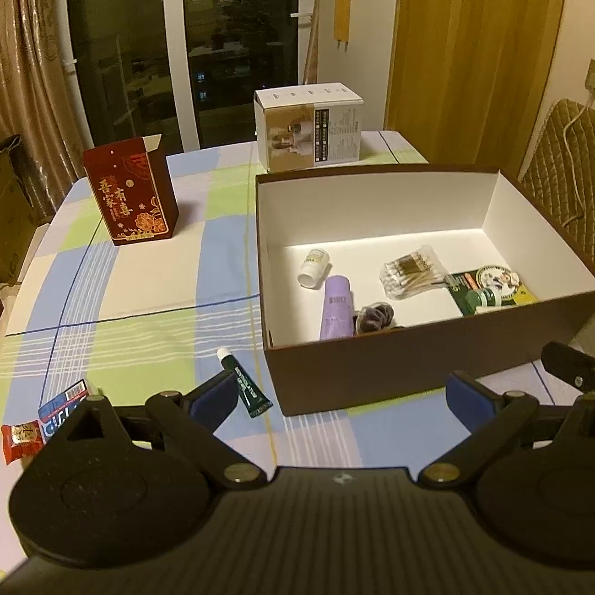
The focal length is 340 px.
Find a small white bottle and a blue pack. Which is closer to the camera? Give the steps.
Small white bottle: at (315, 266), depth ~ 40.7 cm
Blue pack: at (62, 407), depth ~ 24.9 cm
Depths: 24.9 < 40.7
Answer: blue pack
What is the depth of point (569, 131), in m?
0.672
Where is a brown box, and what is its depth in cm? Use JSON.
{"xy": [395, 375], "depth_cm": 28.2}
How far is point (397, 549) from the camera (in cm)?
4.1
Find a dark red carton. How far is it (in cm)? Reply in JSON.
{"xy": [130, 194], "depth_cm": 40.0}
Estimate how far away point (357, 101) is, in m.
0.548
